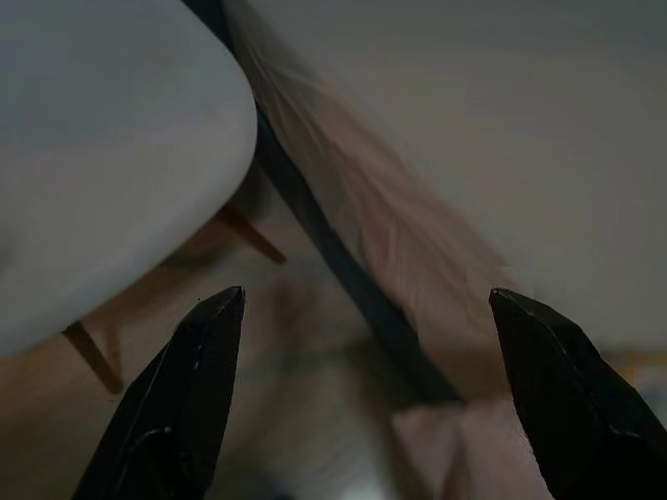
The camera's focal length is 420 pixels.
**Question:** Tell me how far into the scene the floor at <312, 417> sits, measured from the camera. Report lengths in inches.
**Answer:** 30.5

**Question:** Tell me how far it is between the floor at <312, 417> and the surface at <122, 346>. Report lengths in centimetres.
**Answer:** 38.5

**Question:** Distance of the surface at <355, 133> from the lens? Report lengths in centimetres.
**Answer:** 39.1

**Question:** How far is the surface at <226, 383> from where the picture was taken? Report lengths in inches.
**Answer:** 3.6

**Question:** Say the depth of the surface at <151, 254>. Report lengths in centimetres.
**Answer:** 41.4

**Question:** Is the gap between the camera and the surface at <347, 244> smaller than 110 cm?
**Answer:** yes

